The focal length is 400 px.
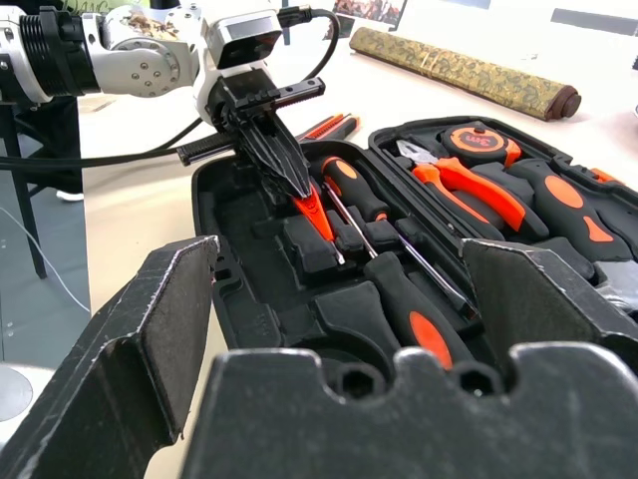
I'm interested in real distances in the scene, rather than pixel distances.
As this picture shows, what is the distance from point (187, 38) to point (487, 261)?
0.297m

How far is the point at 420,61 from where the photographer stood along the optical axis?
57.7 centimetres

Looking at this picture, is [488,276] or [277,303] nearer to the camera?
[488,276]

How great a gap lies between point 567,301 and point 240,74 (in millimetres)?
262

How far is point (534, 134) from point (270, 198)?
316 millimetres

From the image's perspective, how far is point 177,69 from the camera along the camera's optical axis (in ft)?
1.024

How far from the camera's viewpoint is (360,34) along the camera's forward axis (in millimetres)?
674

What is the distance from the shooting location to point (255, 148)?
0.906 feet

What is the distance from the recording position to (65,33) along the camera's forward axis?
277 mm

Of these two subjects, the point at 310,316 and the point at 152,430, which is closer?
the point at 152,430

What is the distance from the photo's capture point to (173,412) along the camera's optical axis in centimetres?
6.6

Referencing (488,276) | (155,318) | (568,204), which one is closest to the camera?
(155,318)

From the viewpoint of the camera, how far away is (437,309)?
19.8 centimetres

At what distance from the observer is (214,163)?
301 mm

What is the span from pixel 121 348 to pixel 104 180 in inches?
13.13

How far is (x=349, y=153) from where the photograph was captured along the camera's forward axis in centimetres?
33.5

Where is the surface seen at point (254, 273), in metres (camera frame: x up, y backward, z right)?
(-0.023, -0.240, -0.038)

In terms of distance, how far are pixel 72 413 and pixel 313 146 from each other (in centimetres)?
30.3

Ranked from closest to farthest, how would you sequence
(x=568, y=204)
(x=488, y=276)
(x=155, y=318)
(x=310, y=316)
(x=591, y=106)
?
(x=155, y=318)
(x=488, y=276)
(x=310, y=316)
(x=568, y=204)
(x=591, y=106)

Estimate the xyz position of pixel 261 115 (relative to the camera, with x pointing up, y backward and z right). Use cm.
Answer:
(8.6, -28.2, -3.9)

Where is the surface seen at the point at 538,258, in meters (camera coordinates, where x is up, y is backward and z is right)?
(-0.004, -0.072, 0.041)

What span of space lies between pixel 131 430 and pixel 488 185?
0.912 feet

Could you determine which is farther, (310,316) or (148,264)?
(310,316)
